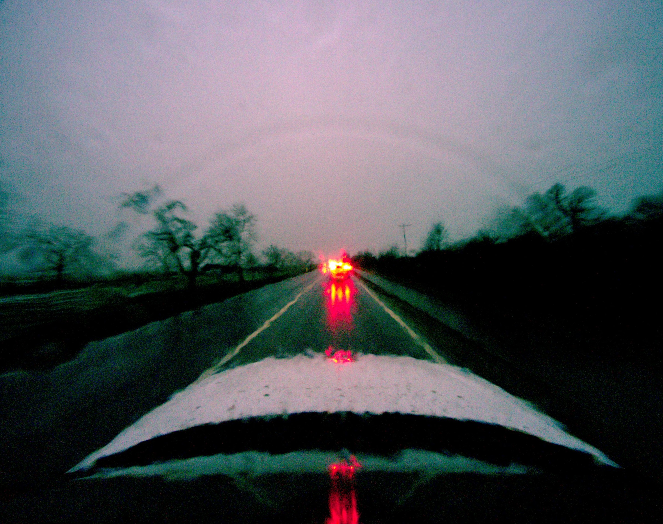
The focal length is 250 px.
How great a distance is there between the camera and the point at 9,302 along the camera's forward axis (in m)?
21.8

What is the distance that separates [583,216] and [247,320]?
67145 millimetres

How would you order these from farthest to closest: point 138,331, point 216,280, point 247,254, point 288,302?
point 247,254
point 216,280
point 288,302
point 138,331

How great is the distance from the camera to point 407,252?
1005 inches

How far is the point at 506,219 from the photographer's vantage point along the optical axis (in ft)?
30.3

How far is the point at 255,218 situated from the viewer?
38.4m

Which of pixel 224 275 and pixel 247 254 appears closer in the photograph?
pixel 224 275

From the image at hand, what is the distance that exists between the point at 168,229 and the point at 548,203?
2745 inches

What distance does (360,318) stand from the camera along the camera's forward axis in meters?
6.74

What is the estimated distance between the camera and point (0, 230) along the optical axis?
54.5 feet

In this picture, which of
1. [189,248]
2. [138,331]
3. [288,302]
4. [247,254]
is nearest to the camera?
[138,331]

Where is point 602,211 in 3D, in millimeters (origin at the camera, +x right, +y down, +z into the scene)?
(32111, -5843, 29927)

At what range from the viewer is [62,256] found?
37.4m

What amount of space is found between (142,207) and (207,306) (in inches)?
762

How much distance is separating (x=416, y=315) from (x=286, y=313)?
401cm

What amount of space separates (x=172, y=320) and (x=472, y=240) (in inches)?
521

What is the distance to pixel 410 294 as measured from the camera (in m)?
12.6

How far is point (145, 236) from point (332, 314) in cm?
2427

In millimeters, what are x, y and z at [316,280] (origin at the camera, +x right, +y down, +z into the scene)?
(-1604, 1619, 19984)

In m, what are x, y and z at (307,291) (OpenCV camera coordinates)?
(-1.63, 1.72, 13.98)

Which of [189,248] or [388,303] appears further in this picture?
[189,248]

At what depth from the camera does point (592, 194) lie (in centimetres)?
4893

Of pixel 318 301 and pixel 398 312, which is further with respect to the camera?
pixel 318 301
